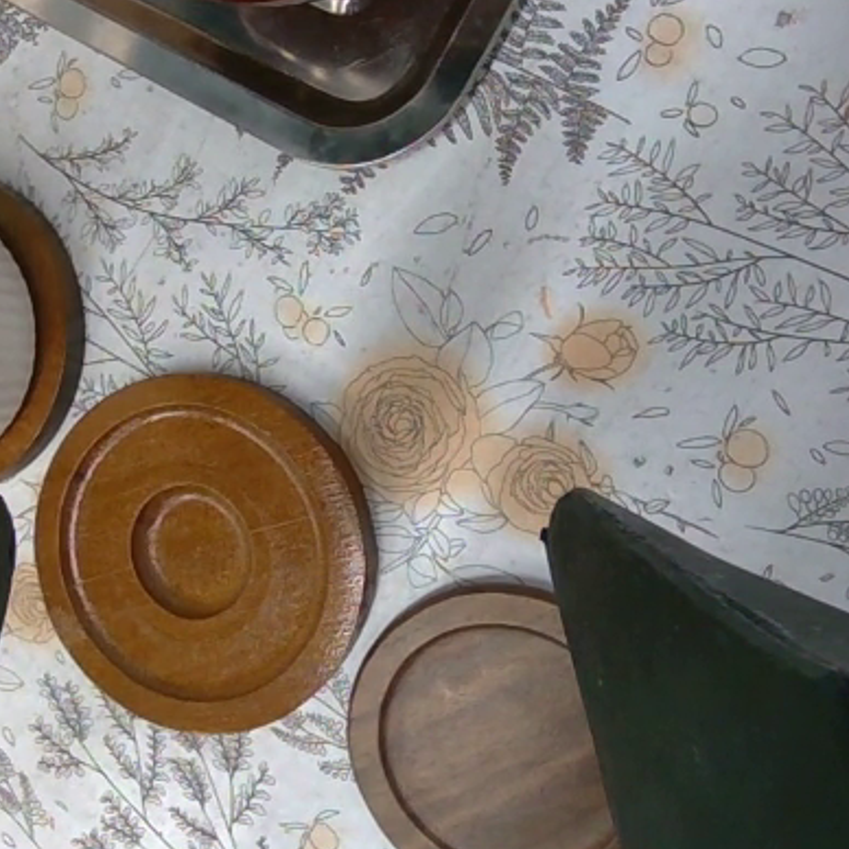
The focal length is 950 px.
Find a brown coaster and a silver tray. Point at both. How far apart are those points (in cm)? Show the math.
Brown coaster: pixel (208, 552), depth ~ 28.7 cm
Silver tray: pixel (335, 77), depth ~ 27.1 cm
Offset across the image ~ 14.4 cm
Depth offset = 28.7 - 27.1 = 1.6 cm
Distance = sqrt(offset across the image**2 + depth offset**2) = sqrt(14.4**2 + 1.6**2) = 14.5 cm
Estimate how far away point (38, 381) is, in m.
0.302
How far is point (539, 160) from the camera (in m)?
0.254
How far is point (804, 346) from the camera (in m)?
0.234
